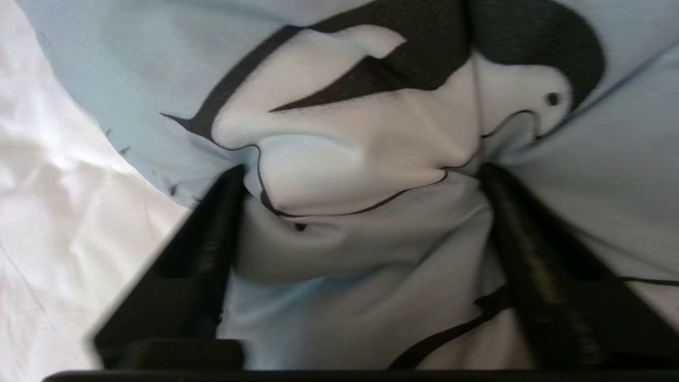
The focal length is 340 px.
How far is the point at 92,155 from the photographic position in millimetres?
242

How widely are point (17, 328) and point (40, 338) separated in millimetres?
20

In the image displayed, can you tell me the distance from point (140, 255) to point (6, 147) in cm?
13.6

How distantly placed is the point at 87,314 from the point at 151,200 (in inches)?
3.57

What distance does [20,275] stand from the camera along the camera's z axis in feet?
0.792

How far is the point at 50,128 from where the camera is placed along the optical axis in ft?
0.814

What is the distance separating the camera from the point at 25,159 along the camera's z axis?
0.248 metres

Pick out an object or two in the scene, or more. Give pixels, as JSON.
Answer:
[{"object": "penguin pillow", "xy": [371, 122]}]

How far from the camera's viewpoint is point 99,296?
0.764ft

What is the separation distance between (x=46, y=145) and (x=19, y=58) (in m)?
0.072

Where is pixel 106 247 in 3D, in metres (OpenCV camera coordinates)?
(-0.163, 0.038, 0.235)

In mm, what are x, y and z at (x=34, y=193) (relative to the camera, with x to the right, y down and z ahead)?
(-223, 1, 245)

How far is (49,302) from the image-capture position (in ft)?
0.778

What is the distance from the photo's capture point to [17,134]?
25.1 cm

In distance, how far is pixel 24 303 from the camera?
0.239 metres
